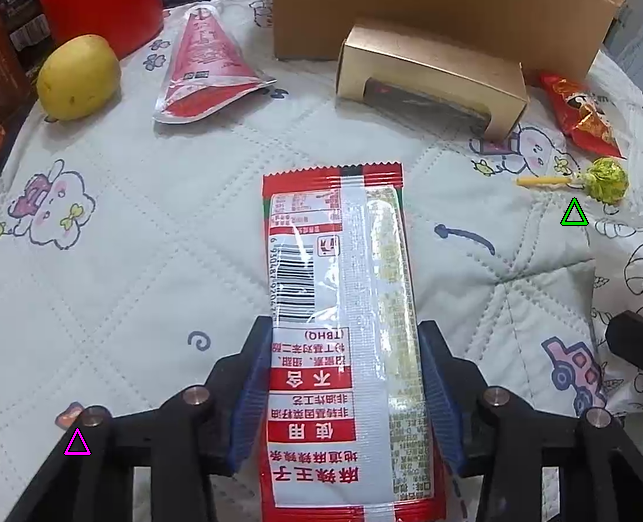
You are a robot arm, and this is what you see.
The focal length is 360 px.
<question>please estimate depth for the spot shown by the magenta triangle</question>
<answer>59 millimetres</answer>
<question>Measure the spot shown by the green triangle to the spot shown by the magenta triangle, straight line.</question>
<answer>217 millimetres</answer>
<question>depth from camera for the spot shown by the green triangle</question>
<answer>152 millimetres</answer>
